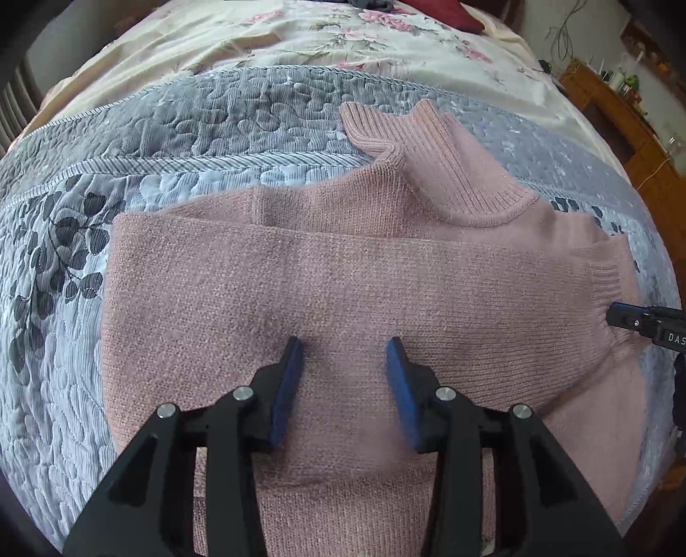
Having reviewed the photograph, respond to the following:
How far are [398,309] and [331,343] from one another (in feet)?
0.137

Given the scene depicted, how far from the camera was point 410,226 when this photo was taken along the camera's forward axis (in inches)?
6.54

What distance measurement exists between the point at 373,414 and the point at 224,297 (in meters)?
0.093

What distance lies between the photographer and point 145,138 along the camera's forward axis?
154mm

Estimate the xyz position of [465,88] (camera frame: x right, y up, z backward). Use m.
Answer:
(0.184, 0.295, -0.288)

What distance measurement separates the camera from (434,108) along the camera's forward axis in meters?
0.222

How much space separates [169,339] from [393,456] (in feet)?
0.411

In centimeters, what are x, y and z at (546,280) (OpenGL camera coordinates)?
(16.7, 0.1, -17.1)

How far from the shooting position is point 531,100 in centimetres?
34.7

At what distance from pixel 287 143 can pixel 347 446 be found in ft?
0.744

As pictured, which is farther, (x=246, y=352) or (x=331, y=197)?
(x=331, y=197)

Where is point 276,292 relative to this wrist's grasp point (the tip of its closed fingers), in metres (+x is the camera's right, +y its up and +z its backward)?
(-0.034, 0.029, -0.001)

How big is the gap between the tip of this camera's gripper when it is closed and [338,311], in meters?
0.021

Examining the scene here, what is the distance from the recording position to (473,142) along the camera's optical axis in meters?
0.234

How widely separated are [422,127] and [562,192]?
8.18 inches

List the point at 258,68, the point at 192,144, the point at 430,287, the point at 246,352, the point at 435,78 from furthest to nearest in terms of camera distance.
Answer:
the point at 435,78, the point at 258,68, the point at 192,144, the point at 430,287, the point at 246,352

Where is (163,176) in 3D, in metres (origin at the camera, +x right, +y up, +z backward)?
(-0.146, 0.085, -0.164)

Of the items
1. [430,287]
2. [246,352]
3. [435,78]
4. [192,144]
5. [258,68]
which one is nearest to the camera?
[246,352]

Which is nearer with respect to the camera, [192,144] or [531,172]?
[192,144]

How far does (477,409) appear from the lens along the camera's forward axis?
71 mm

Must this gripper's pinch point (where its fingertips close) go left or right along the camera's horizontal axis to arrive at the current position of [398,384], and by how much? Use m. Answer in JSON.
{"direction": "right", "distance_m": 0.022}

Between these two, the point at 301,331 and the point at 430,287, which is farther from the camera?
the point at 430,287

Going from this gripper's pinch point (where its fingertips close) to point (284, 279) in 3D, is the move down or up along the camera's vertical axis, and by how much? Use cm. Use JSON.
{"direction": "up", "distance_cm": 3.6}

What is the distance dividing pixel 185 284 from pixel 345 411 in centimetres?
10.2

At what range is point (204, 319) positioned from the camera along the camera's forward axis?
4.54 inches

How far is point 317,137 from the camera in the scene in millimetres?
215

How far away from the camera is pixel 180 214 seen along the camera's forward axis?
0.146m
